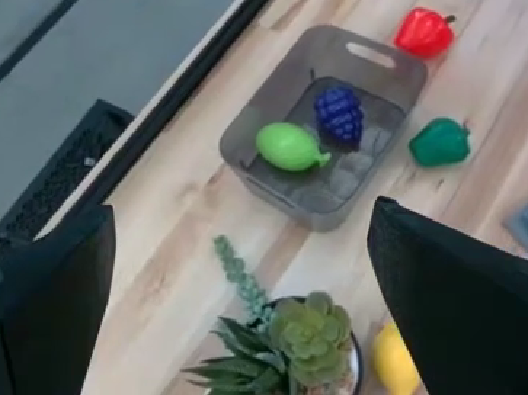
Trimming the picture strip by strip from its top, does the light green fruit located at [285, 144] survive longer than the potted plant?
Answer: no
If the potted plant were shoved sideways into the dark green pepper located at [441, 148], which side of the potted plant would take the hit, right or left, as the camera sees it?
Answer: right
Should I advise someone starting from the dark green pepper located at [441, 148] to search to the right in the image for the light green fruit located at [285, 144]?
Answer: no
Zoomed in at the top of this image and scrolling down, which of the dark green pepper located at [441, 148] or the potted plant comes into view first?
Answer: the dark green pepper
